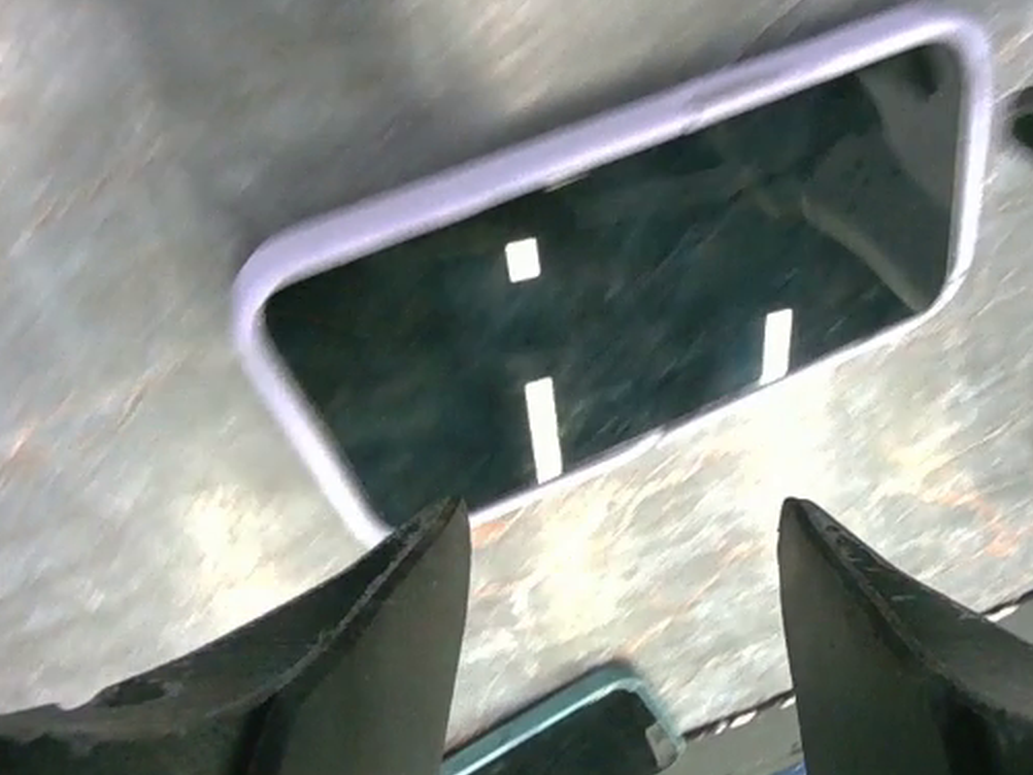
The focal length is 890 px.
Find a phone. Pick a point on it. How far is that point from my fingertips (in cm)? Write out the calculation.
Where the fingertips would meet: pixel (623, 522), depth ≈ 14.9 cm
Phone: pixel (520, 314), depth ≈ 16.8 cm
Forward = object depth − fingertip depth = 16.8 − 14.9 = 1.9 cm
Right of the fingertips ≈ -2.0 cm
Down from the fingertips ≈ -3.7 cm
Total distance = √(forward² + right² + down²) = √(1.9² + (-2.0)² + (-3.7)²) = 4.6 cm
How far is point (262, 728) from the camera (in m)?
0.066
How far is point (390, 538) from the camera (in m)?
0.124
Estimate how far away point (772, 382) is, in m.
0.209
